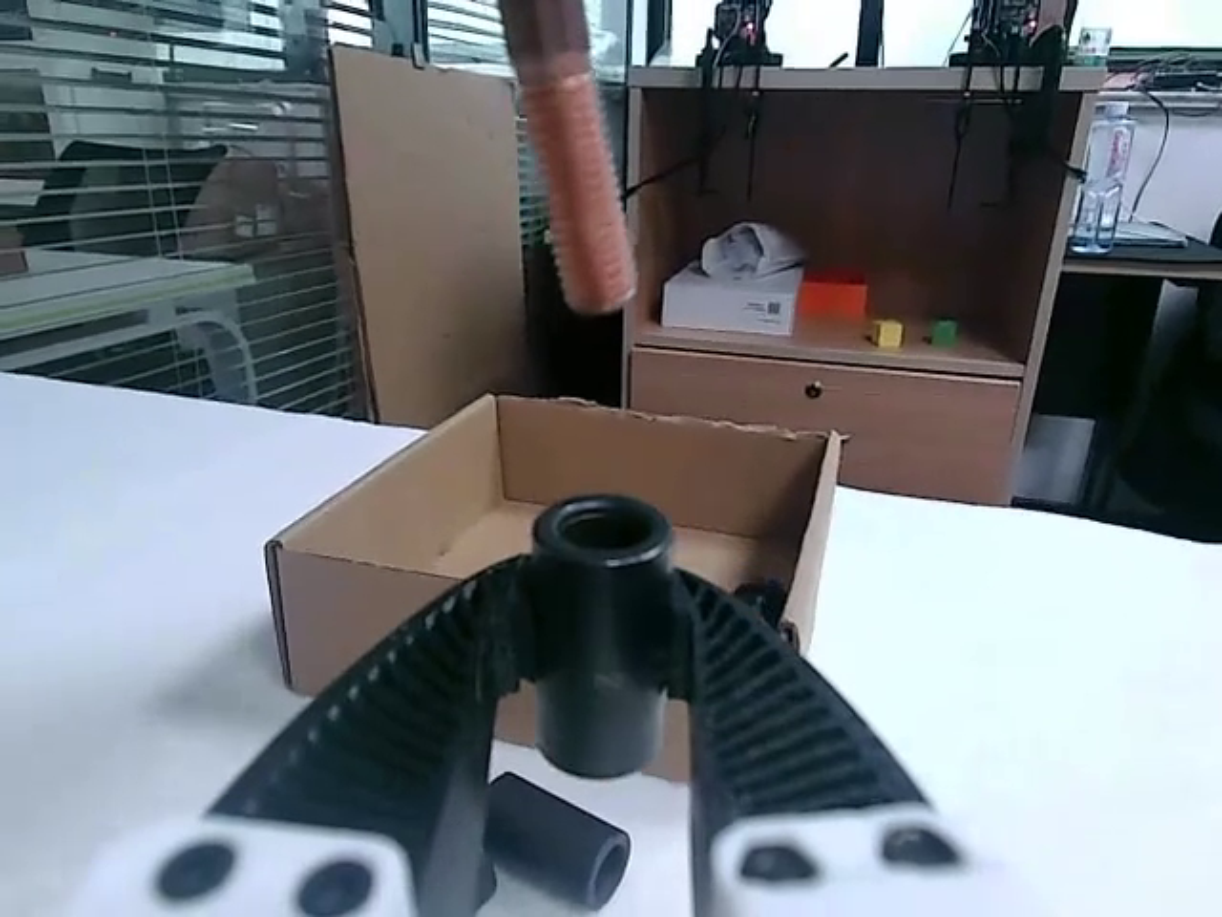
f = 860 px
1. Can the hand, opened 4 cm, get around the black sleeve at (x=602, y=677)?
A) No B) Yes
B
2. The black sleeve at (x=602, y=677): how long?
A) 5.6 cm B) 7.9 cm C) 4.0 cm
C
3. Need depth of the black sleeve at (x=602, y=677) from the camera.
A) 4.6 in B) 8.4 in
A
